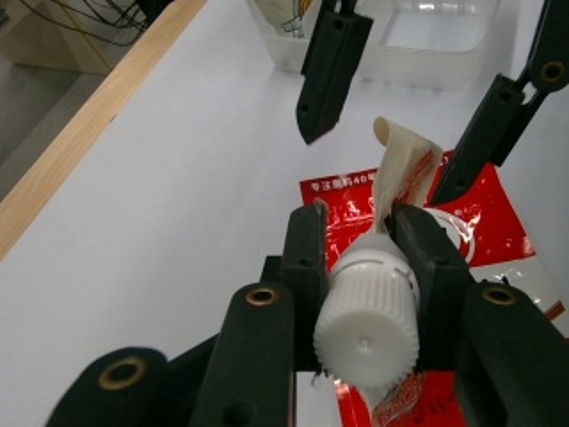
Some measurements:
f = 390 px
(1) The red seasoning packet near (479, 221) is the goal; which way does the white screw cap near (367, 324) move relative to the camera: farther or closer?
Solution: farther
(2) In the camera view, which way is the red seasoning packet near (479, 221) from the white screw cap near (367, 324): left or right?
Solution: right
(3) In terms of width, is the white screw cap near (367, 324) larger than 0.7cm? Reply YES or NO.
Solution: YES
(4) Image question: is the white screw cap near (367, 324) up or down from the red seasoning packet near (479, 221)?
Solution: down
